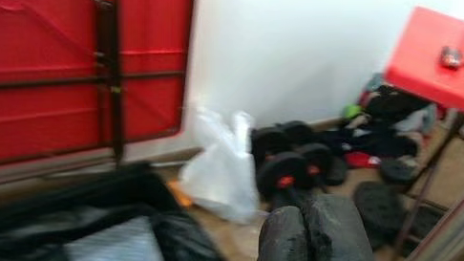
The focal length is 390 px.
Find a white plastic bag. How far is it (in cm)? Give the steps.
Pixel: (218, 178)
Opposite edges: (219, 115), (219, 215)
Span in pixels = 215 - 115 = 100 px
True span ≈ 31.0 cm
Distance from the camera = focal length × true span / span in pixels = 390 × 31.0 / 100 = 120.9 cm
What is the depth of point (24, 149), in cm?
93.1
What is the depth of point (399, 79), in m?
0.734
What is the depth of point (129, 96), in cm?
103.3
